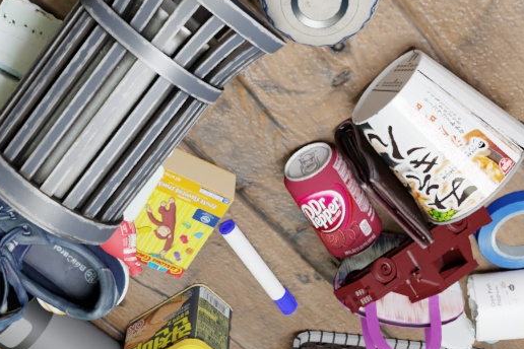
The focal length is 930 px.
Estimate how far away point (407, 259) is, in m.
0.885
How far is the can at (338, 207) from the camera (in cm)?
93.3
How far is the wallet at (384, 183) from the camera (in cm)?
88.2
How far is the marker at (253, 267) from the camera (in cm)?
103.0
